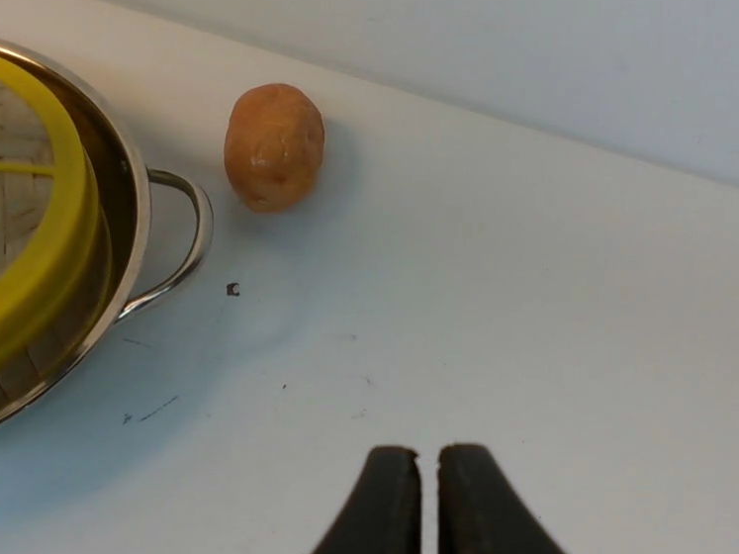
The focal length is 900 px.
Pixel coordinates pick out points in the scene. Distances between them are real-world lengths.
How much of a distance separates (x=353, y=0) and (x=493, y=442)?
31.2cm

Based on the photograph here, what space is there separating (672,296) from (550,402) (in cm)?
12.2

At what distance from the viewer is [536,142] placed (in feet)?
2.124

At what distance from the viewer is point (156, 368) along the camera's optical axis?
520mm

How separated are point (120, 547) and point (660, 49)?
1.438 feet

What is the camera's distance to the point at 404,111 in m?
0.649

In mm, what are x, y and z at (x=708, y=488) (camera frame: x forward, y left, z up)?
(518, -198, -123)

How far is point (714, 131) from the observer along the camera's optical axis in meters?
0.615

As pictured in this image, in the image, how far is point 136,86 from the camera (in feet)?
2.085

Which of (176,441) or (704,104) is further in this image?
(704,104)

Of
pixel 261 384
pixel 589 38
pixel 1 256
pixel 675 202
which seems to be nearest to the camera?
pixel 1 256

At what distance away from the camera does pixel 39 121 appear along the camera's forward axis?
481mm

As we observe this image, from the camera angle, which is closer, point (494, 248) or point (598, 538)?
point (598, 538)

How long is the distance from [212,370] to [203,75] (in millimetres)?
236

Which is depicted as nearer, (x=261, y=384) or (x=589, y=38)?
(x=261, y=384)

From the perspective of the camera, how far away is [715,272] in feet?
1.977

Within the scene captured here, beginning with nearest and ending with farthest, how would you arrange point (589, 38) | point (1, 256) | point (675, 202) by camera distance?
point (1, 256) → point (589, 38) → point (675, 202)

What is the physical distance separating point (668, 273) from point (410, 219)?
17.7 centimetres

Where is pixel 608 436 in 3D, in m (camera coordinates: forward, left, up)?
(0.529, -0.142, -0.095)

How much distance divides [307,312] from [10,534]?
200mm

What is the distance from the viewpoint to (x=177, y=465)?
1.611 feet

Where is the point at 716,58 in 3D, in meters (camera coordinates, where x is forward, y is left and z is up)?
(0.567, -0.221, 0.139)

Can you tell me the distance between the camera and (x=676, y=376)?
0.556 meters
